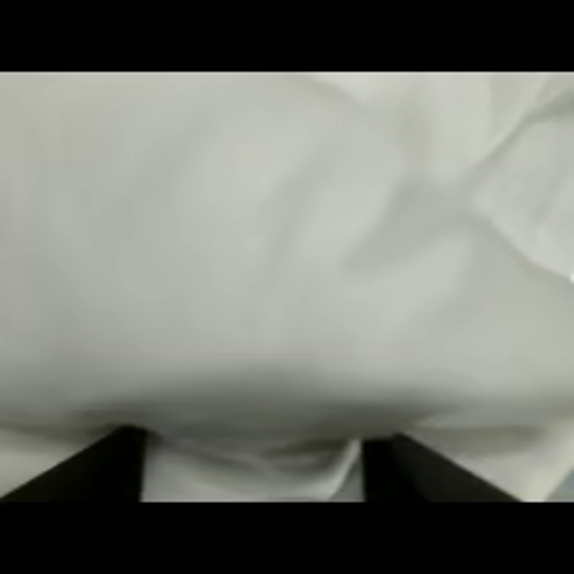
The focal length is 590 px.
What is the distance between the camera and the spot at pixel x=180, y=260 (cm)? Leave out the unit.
19.8
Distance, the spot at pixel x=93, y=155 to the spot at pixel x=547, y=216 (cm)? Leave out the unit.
16.2
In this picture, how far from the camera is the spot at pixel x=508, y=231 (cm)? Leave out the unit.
21.5
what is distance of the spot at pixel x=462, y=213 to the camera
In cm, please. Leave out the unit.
21.1
